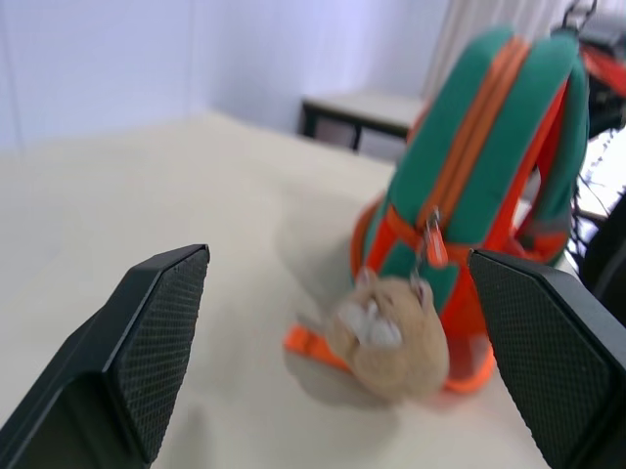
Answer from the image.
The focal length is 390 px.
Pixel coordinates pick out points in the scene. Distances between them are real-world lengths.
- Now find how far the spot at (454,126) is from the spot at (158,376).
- They're about 21.1 centimetres apart.
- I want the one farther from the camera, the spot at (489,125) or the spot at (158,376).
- The spot at (489,125), by depth.
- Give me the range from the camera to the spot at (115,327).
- Close to 6.3 centimetres.
